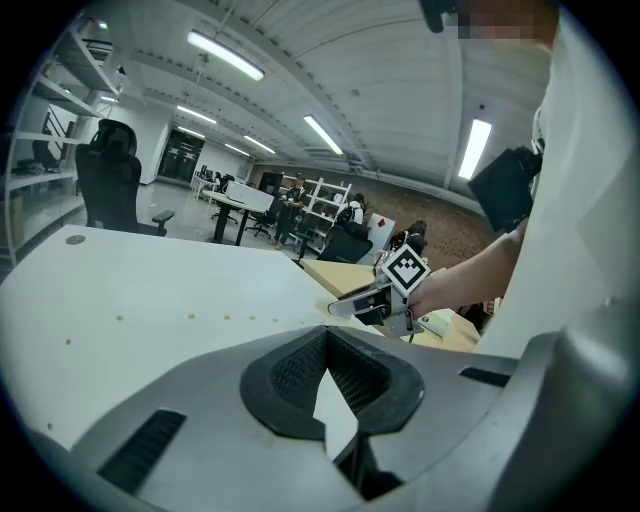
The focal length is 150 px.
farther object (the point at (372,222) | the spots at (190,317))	The point at (372,222).
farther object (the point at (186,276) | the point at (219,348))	The point at (186,276).
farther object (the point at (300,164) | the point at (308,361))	The point at (300,164).
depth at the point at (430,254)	2.84 metres.
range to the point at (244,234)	3.03 metres.
